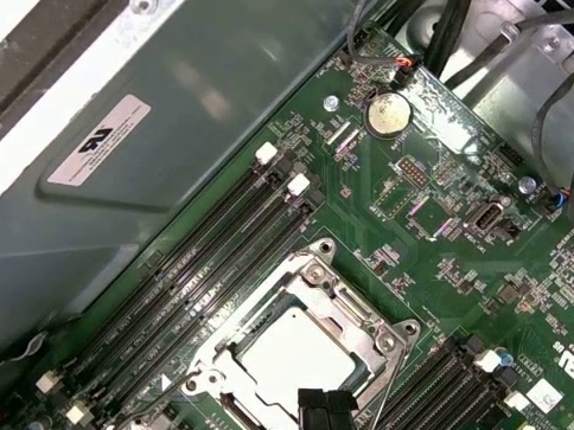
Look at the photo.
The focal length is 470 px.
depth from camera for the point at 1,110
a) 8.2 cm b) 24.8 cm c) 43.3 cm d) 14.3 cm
a

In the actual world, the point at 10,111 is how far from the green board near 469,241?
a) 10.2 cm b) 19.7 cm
b

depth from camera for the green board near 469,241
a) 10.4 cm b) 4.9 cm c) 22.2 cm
c

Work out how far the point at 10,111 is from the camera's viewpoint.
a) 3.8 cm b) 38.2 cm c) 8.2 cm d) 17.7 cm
c

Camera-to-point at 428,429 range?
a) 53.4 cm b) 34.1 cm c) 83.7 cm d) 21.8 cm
d

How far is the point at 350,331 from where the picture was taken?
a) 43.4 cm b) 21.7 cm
b

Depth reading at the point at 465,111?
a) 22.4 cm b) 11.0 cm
a

